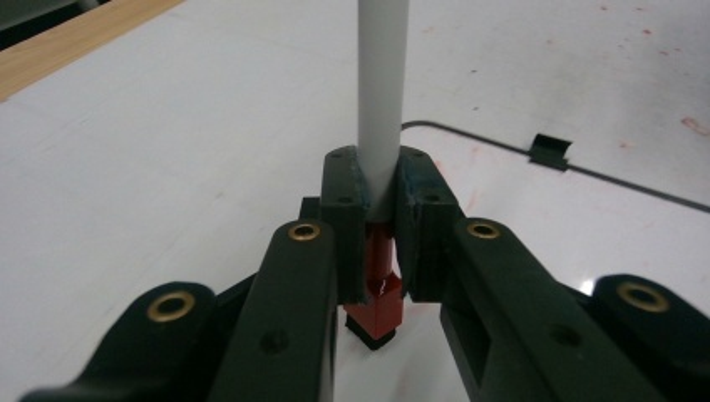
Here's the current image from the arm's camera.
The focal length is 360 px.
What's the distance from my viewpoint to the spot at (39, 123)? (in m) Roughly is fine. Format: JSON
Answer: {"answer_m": 0.19}
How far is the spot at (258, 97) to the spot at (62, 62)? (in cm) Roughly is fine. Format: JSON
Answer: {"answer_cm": 17}
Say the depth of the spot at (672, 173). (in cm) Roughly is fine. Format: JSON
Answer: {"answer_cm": 17}
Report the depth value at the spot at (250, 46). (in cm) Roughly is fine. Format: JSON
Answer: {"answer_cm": 24}
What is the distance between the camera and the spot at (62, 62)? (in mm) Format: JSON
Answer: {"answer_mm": 261}
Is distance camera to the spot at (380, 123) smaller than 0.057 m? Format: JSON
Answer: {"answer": false}
